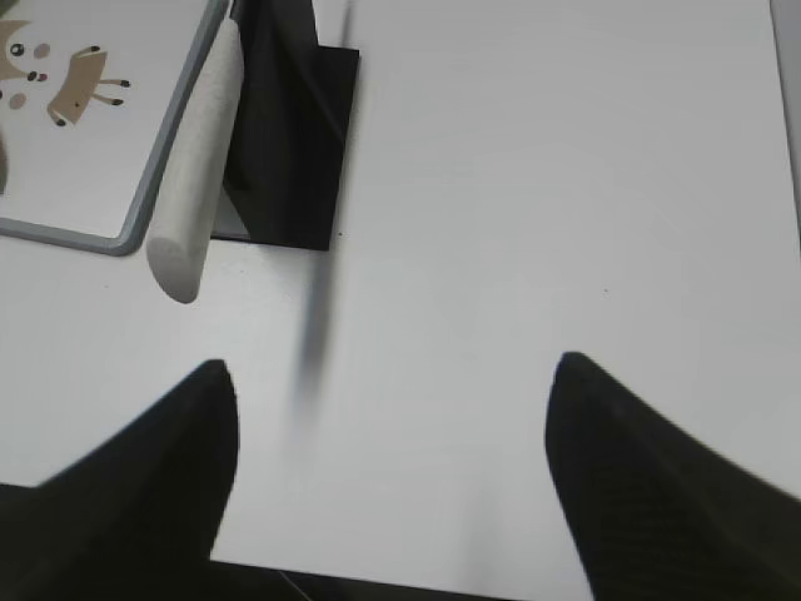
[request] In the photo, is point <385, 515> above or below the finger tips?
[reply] below
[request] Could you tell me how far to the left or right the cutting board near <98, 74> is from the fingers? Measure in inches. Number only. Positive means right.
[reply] -7.9
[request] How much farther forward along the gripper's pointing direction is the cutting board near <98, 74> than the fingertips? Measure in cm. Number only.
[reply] 35.3
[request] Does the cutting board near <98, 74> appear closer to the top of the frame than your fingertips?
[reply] yes
